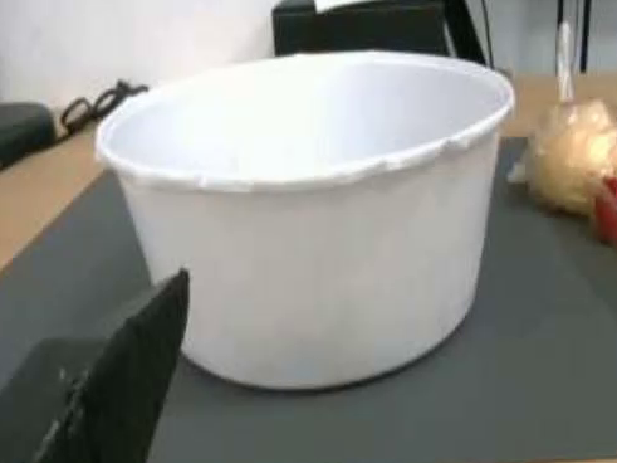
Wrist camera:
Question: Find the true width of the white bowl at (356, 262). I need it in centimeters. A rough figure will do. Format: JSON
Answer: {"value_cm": 18}

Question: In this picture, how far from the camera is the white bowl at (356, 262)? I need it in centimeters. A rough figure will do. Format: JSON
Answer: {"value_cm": 29}

